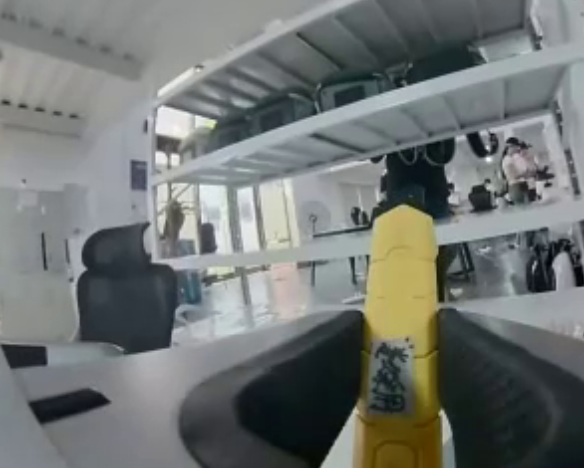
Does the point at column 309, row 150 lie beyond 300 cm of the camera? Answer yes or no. No
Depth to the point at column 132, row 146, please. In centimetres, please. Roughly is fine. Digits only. 525
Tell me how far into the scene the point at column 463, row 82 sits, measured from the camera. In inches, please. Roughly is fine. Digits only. 28
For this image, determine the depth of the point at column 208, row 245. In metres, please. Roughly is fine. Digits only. 6.55
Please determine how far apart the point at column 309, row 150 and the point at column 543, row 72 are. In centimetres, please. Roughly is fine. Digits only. 109
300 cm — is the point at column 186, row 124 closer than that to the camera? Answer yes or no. No
